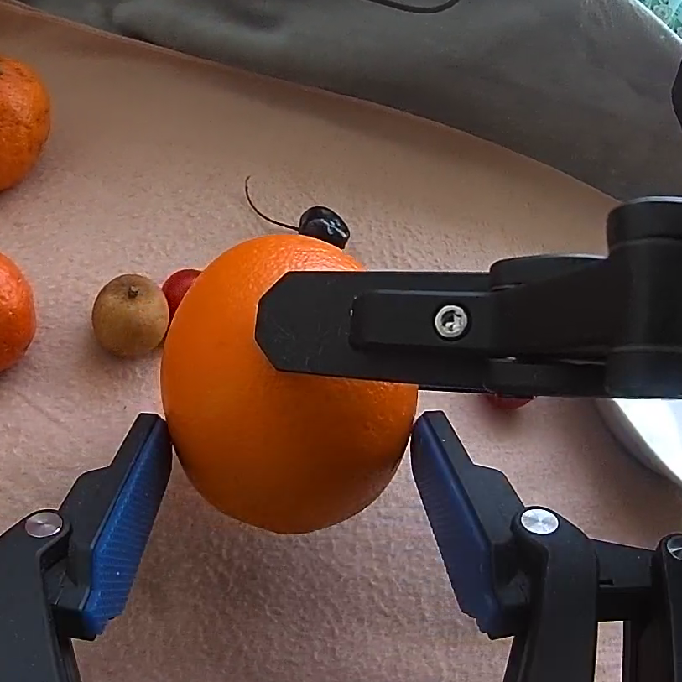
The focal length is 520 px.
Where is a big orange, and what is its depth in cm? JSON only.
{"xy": [285, 452], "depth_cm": 9.8}
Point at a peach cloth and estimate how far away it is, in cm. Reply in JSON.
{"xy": [271, 676], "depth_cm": 11.1}
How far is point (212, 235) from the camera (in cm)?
22.8
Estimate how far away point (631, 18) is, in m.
0.300
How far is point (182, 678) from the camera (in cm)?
10.4
